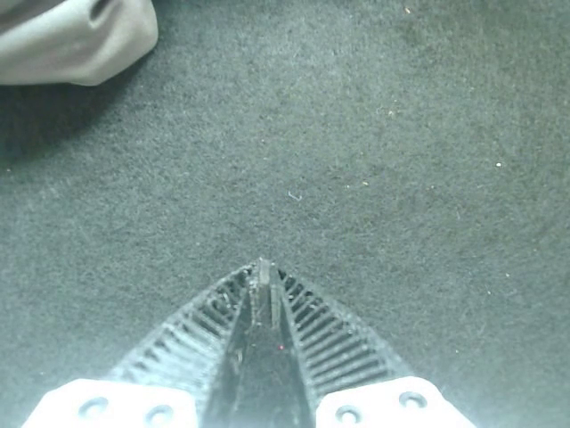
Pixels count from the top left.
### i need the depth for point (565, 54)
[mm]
about 150 mm

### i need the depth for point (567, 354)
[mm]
about 142 mm

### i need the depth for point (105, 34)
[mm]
about 149 mm

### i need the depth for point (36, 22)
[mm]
about 140 mm

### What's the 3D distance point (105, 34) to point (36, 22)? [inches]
about 0.9 in

